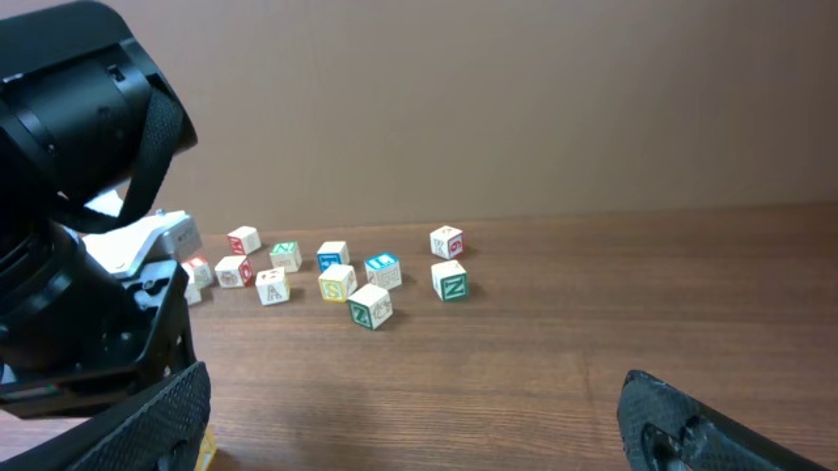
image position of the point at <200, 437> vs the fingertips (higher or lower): lower
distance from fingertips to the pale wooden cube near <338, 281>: 0.377 m
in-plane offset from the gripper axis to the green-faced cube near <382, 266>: 0.038 m to the left; 0.158 m down
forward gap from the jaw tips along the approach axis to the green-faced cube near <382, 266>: 0.345 m
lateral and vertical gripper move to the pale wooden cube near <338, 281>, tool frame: 0.085 m to the left; 0.168 m down
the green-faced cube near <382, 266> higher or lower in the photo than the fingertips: higher
